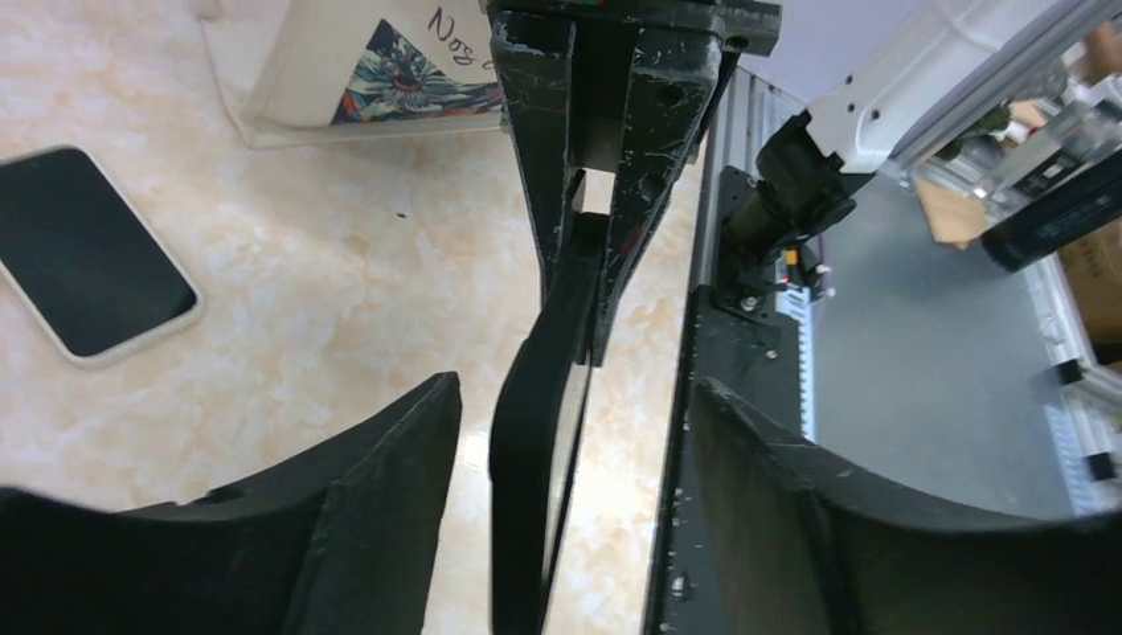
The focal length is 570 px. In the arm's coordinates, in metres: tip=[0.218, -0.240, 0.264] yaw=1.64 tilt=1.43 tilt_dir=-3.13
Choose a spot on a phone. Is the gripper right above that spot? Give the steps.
Phone: pixel (91, 270)
Spot straight below the gripper: (434, 552)
Error right in the picture ≈ -0.226 m
Error up in the picture ≈ 0.141 m
Picture right, in the arm's axes = (cos(yaw), sin(yaw)) = (cos(1.64), sin(1.64)) = (-0.069, 0.998)
Picture up, in the arm's axes = (-sin(yaw), cos(yaw)) = (-0.998, -0.069)
Move = error right * picture right + error up * picture up = -0.226 * (-0.069, 0.998) + 0.141 * (-0.998, -0.069) = (-0.125, -0.235) m
Target = tip + move = (0.218, -0.240) + (-0.125, -0.235) = (0.093, -0.475) m
Length of the move = sqrt((-0.125)^2 + (-0.235)^2) = 0.266 m
Lined up (within 0.02 m)? 0.266 >= 0.02, so no
